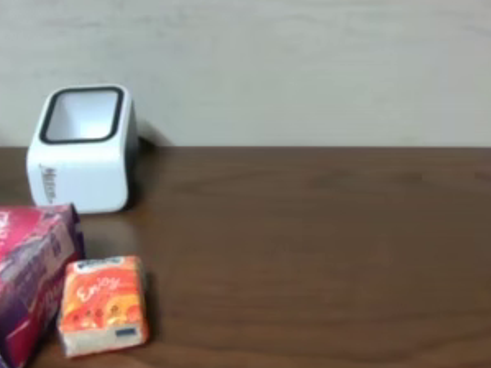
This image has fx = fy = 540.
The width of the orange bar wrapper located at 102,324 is 0.05 m.
